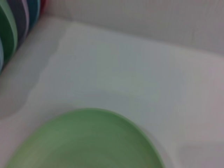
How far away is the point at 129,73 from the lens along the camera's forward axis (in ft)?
1.15

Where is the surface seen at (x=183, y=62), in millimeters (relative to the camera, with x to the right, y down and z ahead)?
(117, -37, 360)

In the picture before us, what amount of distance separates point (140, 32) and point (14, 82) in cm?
23.4

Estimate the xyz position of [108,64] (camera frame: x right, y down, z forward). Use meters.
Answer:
(-0.010, -0.034, 0.361)

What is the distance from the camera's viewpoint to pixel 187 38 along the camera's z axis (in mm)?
370

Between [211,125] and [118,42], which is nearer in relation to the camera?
[211,125]

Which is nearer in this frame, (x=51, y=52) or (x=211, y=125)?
(x=211, y=125)

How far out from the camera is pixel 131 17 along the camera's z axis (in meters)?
0.38

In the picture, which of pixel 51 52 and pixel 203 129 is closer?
pixel 203 129

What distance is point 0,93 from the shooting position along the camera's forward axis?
33.3 cm

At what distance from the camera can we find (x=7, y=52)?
30.9 cm

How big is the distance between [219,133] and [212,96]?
5.8cm

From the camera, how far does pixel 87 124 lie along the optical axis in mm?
281

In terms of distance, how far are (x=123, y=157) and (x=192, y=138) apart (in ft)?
0.32

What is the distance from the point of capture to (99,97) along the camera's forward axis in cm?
32.3

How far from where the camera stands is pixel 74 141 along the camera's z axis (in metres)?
0.27

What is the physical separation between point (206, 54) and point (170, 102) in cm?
12.2

